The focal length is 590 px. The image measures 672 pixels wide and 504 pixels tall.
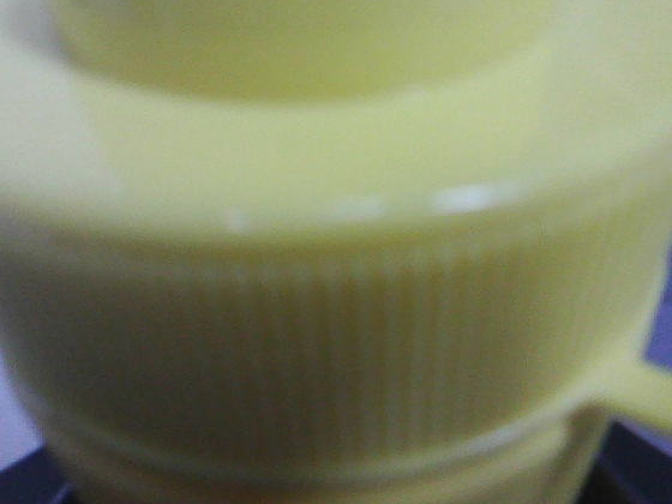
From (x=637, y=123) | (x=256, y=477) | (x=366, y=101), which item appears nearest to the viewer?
(x=256, y=477)

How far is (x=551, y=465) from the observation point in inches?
4.27

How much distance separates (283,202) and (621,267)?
211 millimetres

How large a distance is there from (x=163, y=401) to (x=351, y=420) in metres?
0.03

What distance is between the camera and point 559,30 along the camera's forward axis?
0.760 ft

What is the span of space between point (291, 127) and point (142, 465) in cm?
12.0

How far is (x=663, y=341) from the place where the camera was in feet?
1.27

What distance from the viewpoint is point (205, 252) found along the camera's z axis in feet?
0.27

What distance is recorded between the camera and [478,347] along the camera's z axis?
9.4 centimetres

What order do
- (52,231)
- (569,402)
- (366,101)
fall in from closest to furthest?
(569,402) < (52,231) < (366,101)

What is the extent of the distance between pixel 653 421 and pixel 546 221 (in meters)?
0.07

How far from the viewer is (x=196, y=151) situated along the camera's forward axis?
6.79 inches

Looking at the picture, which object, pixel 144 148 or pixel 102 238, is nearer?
pixel 102 238

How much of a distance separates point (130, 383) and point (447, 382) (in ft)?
0.18

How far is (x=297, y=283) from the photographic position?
8.8 centimetres

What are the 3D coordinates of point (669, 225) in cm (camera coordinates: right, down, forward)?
(20.5, -1.7, 36.5)

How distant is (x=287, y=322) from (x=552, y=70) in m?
0.17

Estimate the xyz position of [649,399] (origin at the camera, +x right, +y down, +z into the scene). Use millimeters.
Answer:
(104, 48, 198)

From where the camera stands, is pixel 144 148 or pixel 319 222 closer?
pixel 319 222

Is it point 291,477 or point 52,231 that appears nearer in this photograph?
point 291,477

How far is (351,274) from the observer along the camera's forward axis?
0.285ft

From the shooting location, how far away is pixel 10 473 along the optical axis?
0.09 meters

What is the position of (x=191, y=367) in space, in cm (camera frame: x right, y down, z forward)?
(-2.0, 1.6, 8.3)
